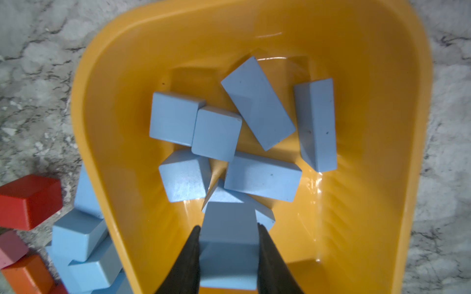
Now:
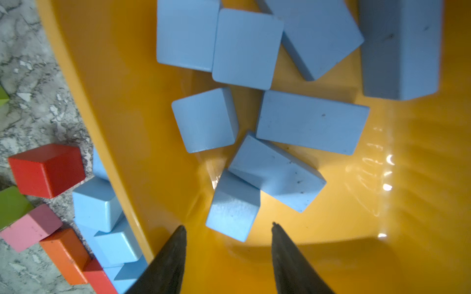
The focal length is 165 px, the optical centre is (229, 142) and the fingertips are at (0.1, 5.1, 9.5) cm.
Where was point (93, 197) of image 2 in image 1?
[73, 230]
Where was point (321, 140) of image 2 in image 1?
[271, 191]
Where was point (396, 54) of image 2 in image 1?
[313, 144]
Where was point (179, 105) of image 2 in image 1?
[165, 168]
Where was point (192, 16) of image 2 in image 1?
[178, 110]
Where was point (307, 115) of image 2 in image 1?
[260, 174]
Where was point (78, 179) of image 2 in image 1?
[55, 210]
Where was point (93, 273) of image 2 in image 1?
out of view
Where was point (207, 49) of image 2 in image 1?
[188, 132]
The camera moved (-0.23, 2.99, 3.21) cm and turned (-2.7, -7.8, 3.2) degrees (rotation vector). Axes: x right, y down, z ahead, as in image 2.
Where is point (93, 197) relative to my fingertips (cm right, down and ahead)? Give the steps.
Same point in image 1: (73, 230)
Lens distortion: small
Corrected for the turn = (73, 230) rotated by (2.7, 7.8, -3.2) degrees = (118, 219)
Parallax in x = 118 - 93 = 25 px
Pixels from centre = 118 - 229 = -111 px
Depth = (focal length * move right - pixels from centre * move ahead) / parallax = (165 * (-0.23) - (-111) * 3.21) / 25 = (-37.95 - (-356.31)) / 25 = 318.36 / 25 = 12.7 cm
Right of the camera ≈ -10.5 cm
Down from the camera ≈ 3.9 cm
Offset = (right, down, depth) - fingertips = (-10.5, 3.9, 12.7) - (0.1, 5.1, 9.5) = (-10.6, -1.2, 3.2) cm
Between the fingers? no
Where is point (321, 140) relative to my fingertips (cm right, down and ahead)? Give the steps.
Same point in image 1: (271, 191)
Lens distortion: small, but non-square pixels can throw off triangulation
Estimated depth ≈ 9.9 cm
Right of the camera = (x - centre x) * depth / focal length = (321 - 229) * 9.9 / 165 = 5.5 cm
Down from the camera = (y - centre y) * depth / focal length = (140 - 142) * 9.9 / 165 = -0.1 cm
Offset = (right, down, depth) - fingertips = (5.5, -0.1, 9.9) - (0.1, 5.1, 9.5) = (5.4, -5.2, 0.4) cm
Between the fingers? no
